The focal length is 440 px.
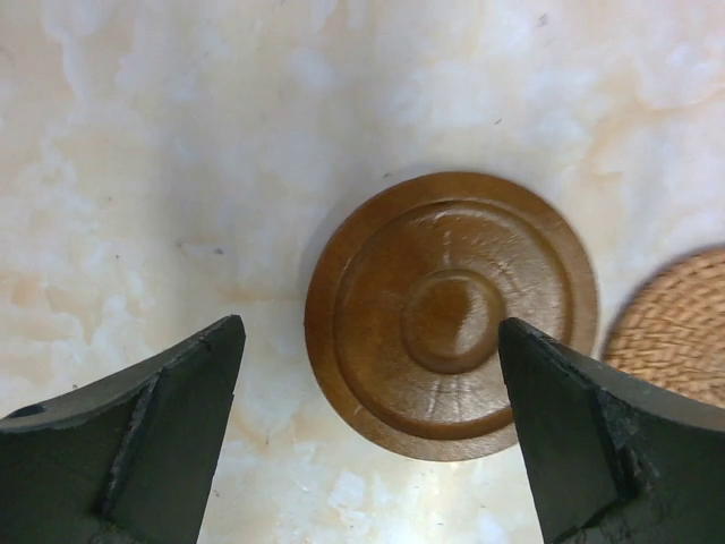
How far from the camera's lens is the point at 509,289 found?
0.165 m

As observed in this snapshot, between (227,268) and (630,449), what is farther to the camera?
(227,268)

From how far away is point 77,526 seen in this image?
0.070m

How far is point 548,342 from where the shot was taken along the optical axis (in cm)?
11.7

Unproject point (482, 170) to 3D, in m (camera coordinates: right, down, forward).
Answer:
(0.042, -0.038, 0.164)

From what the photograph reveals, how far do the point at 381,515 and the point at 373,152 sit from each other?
0.483ft

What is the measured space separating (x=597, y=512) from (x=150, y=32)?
0.613 feet

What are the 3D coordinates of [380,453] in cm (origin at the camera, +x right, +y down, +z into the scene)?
(0.5, 7.4, 18.0)

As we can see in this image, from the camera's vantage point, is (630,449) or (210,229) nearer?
(630,449)

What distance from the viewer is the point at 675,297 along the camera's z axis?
17.2cm

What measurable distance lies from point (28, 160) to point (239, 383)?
10.9 cm

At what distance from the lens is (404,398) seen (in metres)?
0.167

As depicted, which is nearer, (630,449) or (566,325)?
(630,449)

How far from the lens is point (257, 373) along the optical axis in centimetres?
17.1

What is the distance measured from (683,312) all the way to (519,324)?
8.7cm

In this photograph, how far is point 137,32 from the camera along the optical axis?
0.149 m

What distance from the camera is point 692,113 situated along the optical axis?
0.166 meters
